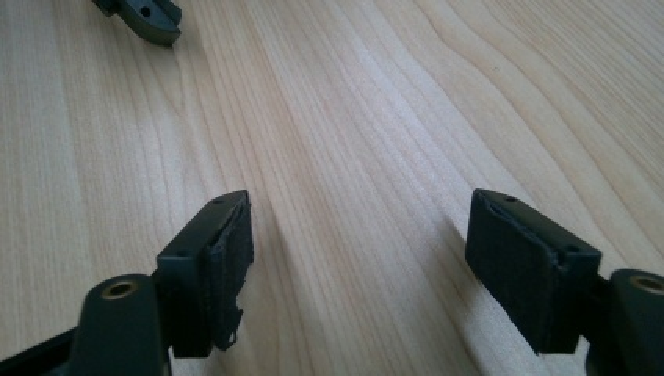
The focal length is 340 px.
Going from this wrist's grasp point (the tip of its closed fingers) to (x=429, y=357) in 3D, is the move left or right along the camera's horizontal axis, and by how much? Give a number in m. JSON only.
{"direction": "right", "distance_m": 0.018}

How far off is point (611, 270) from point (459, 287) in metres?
0.048

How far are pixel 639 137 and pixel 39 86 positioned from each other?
0.733 ft

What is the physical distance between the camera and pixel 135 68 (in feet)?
0.436

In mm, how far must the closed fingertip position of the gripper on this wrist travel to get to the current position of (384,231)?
12

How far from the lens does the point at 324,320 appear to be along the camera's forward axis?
0.097 metres

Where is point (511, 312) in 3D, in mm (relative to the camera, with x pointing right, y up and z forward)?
(40, -28, 75)

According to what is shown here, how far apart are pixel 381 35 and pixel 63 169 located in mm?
128

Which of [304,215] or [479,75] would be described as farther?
[479,75]

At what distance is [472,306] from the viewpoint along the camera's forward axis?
0.325 ft

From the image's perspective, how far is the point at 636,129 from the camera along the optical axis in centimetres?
12.3

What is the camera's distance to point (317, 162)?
117mm

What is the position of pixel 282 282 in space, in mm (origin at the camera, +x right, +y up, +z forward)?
(-15, -28, 101)

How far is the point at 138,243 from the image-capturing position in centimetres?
10.6

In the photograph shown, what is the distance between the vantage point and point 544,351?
0.065 metres

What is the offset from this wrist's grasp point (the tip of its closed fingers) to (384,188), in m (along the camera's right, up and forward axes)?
(0.009, 0.006, 0.001)

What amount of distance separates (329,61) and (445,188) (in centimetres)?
6.7

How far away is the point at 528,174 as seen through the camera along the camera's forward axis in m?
0.116

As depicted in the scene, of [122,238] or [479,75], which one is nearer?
[122,238]

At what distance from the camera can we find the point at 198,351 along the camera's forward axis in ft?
0.214

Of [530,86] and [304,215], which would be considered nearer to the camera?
[304,215]

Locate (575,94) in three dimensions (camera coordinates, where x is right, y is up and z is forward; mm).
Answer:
(93, 35, 129)

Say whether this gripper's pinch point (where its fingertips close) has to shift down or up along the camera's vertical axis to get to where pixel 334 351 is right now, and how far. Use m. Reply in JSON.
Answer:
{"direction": "down", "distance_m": 0.039}

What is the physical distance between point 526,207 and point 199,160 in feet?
0.326

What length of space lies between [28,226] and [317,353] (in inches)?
3.91
